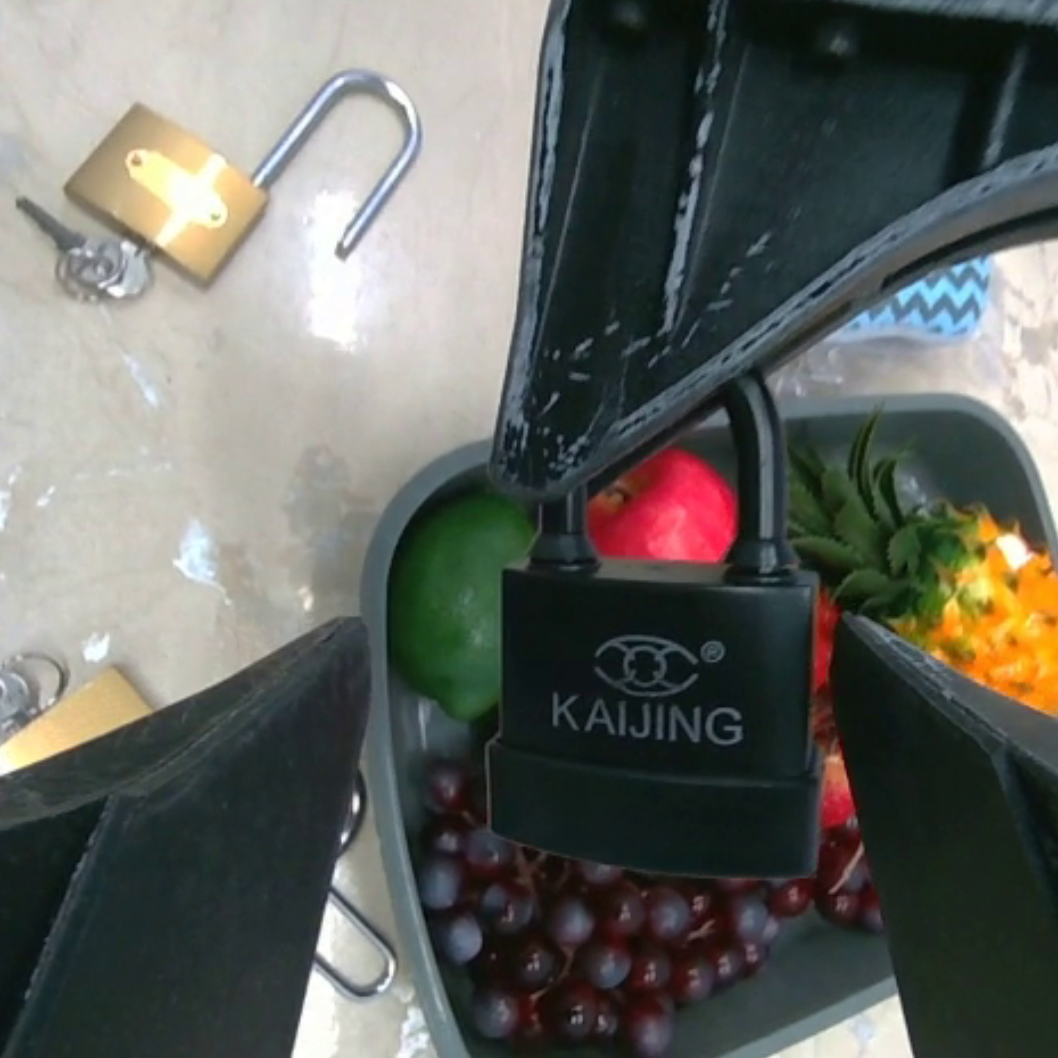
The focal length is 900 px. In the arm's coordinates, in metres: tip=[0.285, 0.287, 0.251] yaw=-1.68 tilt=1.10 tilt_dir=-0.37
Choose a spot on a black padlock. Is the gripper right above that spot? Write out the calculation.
Black padlock: pixel (651, 747)
Going straight down, the gripper lands at: (598, 635)
Offset right in the image: about 0.005 m
Offset up in the image: about -0.018 m
Image right, in the arm's axes = (cos(yaw), sin(yaw)) = (cos(-1.68), sin(-1.68)) = (-0.109, -0.994)
Image up, in the arm's axes = (-sin(yaw), cos(yaw)) = (0.994, -0.109)
Move = offset right * image right + offset up * image up = 0.005 * (-0.109, -0.994) + (-0.018) * (0.994, -0.109) = (-0.018, -0.003) m
Goal = tip + move = (0.285, 0.287) + (-0.018, -0.003) = (0.267, 0.284) m
Length of the move = sqrt((-0.018)^2 + (-0.003)^2) = 0.018 m
Lined up (within 0.02 m)? 0.018 < 0.02, so yes
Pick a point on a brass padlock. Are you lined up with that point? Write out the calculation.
Brass padlock: pixel (158, 183)
Going straight down, the gripper lands at: (598, 635)
Offset right in the image: about -0.078 m
Offset up in the image: about 0.176 m
Image right, in the arm's axes = (cos(yaw), sin(yaw)) = (cos(-1.68), sin(-1.68)) = (-0.109, -0.994)
Image up, in the arm's axes = (-sin(yaw), cos(yaw)) = (0.994, -0.109)
Move = offset right * image right + offset up * image up = -0.078 * (-0.109, -0.994) + 0.176 * (0.994, -0.109) = (0.183, 0.058) m
Goal = tip + move = (0.285, 0.287) + (0.183, 0.058) = (0.468, 0.345) m
Length of the move = sqrt(0.183^2 + 0.058^2) = 0.192 m
Lined up (within 0.02 m)? 0.192 >= 0.02, so no
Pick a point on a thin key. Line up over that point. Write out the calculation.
Thin key: pixel (67, 240)
Going straight down, the gripper lands at: (598, 635)
Offset right in the image: about -0.107 m
Offset up in the image: about 0.152 m
Image right, in the arm's axes = (cos(yaw), sin(yaw)) = (cos(-1.68), sin(-1.68)) = (-0.109, -0.994)
Image up, in the arm's axes = (-sin(yaw), cos(yaw)) = (0.994, -0.109)
Move = offset right * image right + offset up * image up = -0.107 * (-0.109, -0.994) + 0.152 * (0.994, -0.109) = (0.163, 0.090) m
Goal = tip + move = (0.285, 0.287) + (0.163, 0.090) = (0.448, 0.377) m
Length of the move = sqrt(0.163^2 + 0.090^2) = 0.186 m
Lined up before moving (within 0.02 m)? 0.186 >= 0.02, so no
